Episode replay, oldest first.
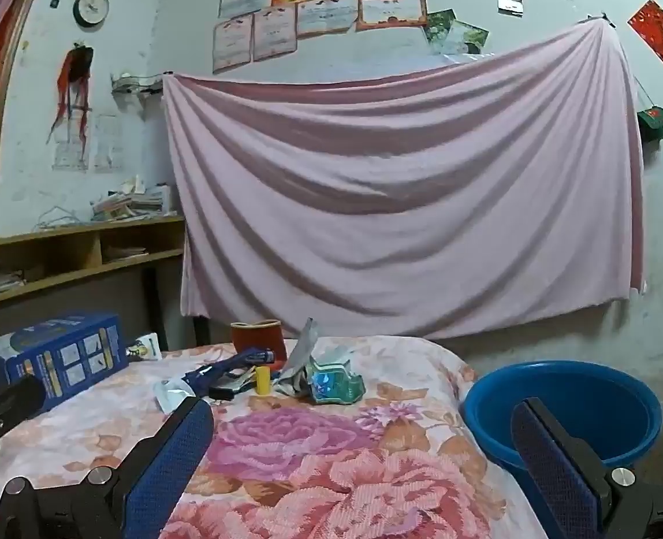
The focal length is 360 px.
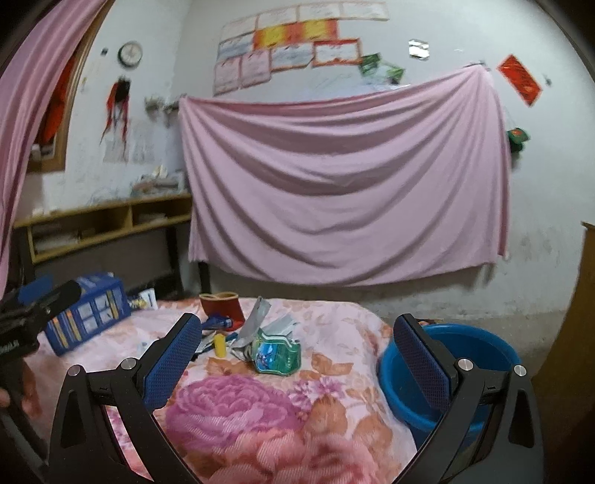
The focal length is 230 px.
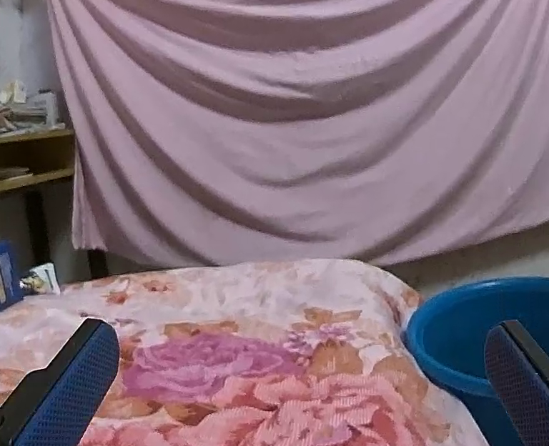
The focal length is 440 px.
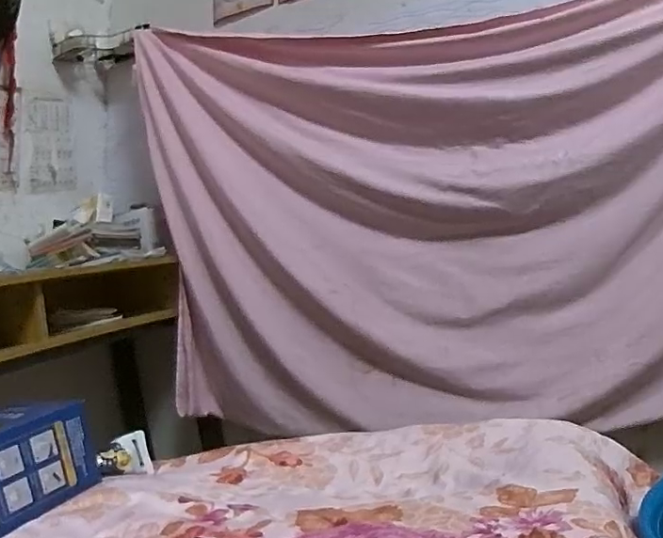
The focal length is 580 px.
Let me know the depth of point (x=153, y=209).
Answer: 153.4cm
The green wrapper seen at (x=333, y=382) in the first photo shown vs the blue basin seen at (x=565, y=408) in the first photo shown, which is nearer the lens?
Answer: the green wrapper
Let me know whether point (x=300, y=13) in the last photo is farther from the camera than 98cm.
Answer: yes
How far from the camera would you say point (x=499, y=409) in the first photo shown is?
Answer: 45.1cm
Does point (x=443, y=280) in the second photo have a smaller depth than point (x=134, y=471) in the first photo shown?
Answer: no
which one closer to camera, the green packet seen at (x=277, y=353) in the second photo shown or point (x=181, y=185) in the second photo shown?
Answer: the green packet seen at (x=277, y=353) in the second photo shown
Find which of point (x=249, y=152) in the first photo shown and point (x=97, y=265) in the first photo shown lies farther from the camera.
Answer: point (x=249, y=152) in the first photo shown
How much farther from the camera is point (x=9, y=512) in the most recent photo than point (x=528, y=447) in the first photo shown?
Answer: 28.8cm
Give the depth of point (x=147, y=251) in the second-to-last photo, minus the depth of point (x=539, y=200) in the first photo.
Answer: 32.0cm
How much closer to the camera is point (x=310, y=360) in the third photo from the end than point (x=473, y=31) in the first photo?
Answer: 79.1cm
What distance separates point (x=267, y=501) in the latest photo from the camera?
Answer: 39.3cm
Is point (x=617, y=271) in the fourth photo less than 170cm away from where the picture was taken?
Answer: yes
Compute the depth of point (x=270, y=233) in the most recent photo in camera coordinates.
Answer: 136.8cm
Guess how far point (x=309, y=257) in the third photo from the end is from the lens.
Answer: 114.1cm
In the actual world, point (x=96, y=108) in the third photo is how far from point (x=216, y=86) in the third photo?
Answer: 40.7cm
